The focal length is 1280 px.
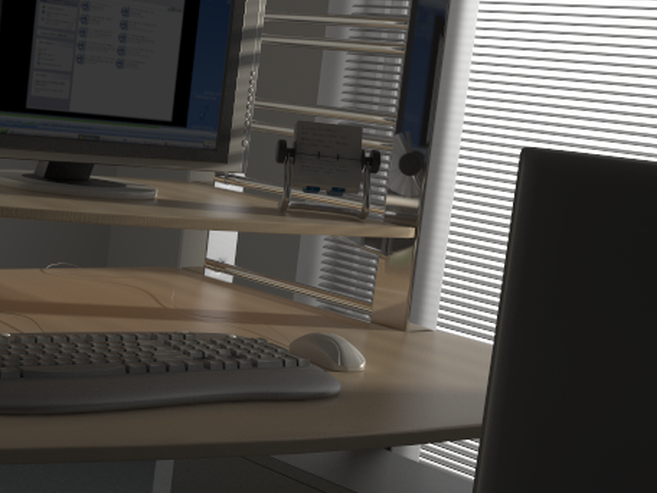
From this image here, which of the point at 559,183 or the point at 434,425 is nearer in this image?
the point at 559,183

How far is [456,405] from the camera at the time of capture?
58.4 inches

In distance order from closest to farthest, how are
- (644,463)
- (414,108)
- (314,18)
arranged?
(644,463)
(414,108)
(314,18)

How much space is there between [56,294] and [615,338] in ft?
3.82

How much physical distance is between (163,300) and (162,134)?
26 cm

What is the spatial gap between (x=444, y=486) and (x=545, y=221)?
0.95 meters

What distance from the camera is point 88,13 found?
1.73 metres

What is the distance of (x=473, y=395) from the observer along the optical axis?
155cm

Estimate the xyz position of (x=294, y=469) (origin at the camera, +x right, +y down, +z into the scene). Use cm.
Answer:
(-5, 30, 176)

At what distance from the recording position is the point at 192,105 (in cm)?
187

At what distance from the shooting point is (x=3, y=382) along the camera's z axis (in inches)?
49.2

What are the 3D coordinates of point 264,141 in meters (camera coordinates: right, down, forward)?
(-0.17, -0.28, 3.38)

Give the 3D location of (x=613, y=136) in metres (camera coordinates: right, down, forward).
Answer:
(0.63, -0.25, 2.88)

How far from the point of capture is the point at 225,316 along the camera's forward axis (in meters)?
1.86

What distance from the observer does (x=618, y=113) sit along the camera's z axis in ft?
8.94

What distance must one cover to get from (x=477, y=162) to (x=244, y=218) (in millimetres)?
1488

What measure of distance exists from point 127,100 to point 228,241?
53 cm

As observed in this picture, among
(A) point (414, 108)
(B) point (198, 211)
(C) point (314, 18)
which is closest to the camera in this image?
(B) point (198, 211)

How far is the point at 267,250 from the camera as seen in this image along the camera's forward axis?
11.0ft

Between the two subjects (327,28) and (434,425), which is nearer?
(434,425)

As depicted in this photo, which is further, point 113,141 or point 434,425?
point 113,141

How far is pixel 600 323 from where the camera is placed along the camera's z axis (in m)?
0.86

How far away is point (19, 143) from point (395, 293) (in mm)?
611
